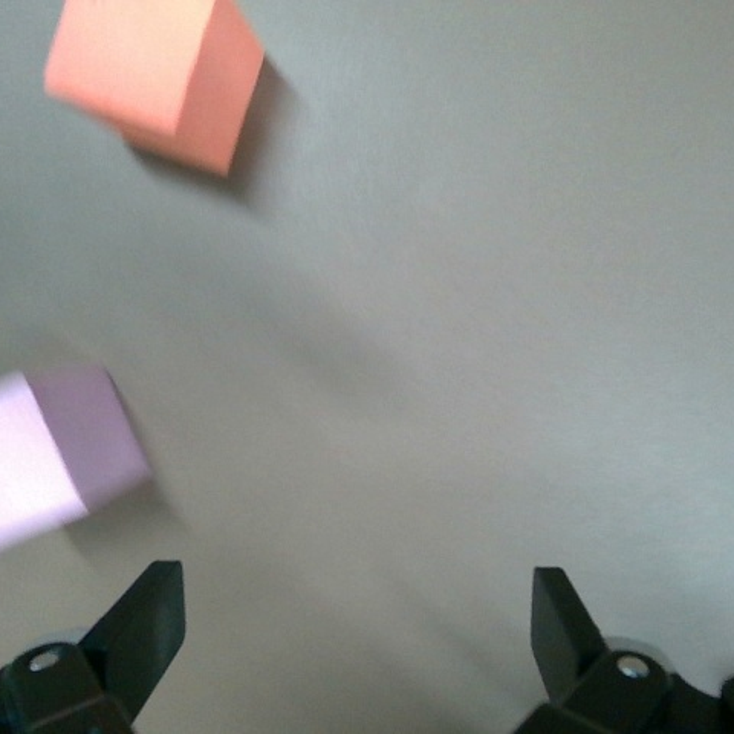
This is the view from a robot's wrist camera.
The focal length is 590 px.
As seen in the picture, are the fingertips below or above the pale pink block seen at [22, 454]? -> Below
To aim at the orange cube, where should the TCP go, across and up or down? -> Left 8.2cm, up 17.7cm
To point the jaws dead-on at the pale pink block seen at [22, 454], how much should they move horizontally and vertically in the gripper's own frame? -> Left 14.7cm, up 2.1cm
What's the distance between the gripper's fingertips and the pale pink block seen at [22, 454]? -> 17.2cm
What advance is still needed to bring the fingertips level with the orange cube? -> 8.7cm
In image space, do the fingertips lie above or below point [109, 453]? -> Below
